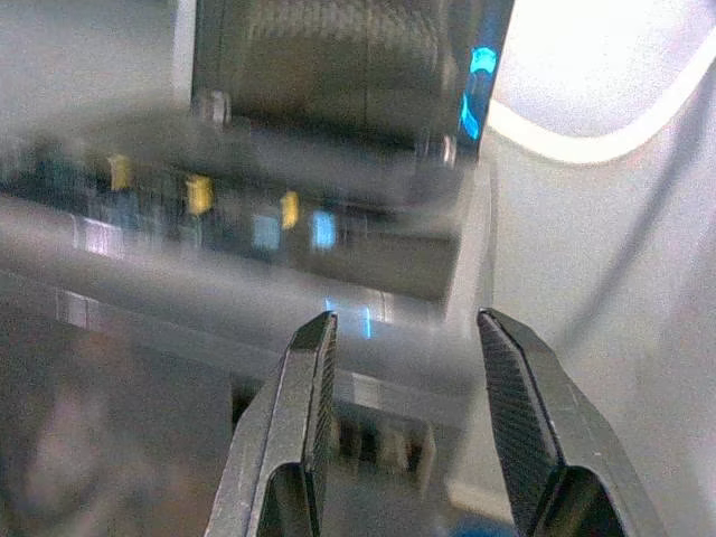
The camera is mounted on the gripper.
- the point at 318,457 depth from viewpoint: 74 mm
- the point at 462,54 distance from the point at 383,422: 490 mm
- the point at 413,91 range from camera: 597 mm
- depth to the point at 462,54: 570 mm
